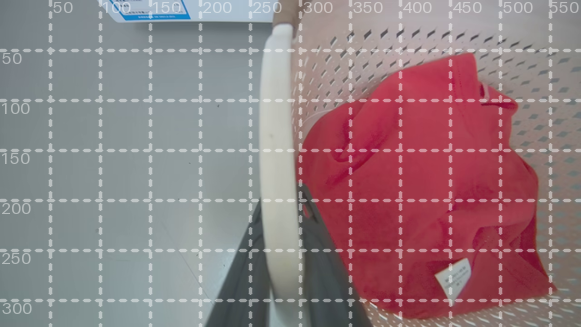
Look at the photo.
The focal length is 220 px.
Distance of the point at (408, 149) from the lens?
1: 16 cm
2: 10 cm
1
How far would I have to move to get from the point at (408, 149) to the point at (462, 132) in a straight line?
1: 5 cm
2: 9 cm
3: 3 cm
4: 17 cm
1
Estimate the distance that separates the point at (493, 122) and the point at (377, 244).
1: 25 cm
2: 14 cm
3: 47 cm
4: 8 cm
2
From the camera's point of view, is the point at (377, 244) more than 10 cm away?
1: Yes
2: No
1
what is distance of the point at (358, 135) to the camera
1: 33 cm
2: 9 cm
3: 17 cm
3
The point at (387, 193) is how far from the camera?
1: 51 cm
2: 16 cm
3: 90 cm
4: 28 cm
2
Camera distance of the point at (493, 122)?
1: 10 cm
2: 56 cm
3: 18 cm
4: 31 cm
3
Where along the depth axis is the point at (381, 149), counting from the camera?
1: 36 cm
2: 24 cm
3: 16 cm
3
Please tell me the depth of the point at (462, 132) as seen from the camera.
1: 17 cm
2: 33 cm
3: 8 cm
1
